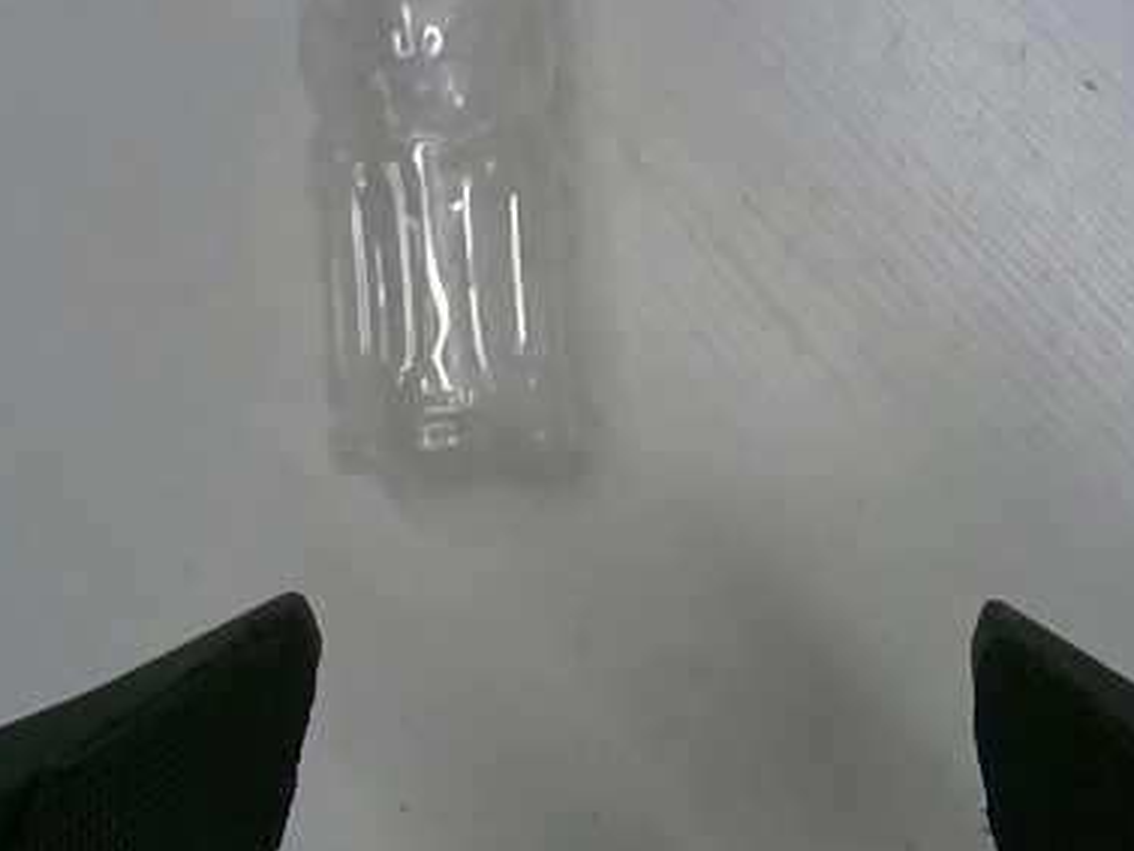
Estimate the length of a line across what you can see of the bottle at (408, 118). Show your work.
Actual size ≈ 7.3 cm
Opposite edges: (318, 124), (555, 109)
Size in pixels = √((555 − 318)² + (124 − 109)²) = 237 px
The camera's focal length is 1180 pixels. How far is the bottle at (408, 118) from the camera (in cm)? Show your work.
Distance = focal length × actual size / size in pixels = 1180 × 7.3 / 237 = 36.3 cm
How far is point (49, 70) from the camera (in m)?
0.362
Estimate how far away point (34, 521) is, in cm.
37.4
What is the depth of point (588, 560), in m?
0.342
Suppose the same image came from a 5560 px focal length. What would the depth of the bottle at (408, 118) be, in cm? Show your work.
Distance = focal length × actual size / size in pixels = 5560 × 7.3 / 237 = 171.3 cm
